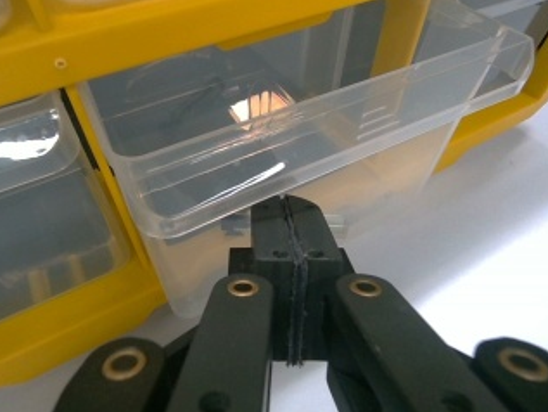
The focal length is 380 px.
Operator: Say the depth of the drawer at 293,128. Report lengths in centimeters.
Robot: Estimated at 7.9 cm.
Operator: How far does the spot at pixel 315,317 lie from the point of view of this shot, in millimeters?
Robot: Its depth is about 81 mm.
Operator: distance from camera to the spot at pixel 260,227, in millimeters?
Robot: Its depth is about 90 mm.
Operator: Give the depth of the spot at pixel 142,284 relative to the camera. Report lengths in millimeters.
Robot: Looks like 143 mm.
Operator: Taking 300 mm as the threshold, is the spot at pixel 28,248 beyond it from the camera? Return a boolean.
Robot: false
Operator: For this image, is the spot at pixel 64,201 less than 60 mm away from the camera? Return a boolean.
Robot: false
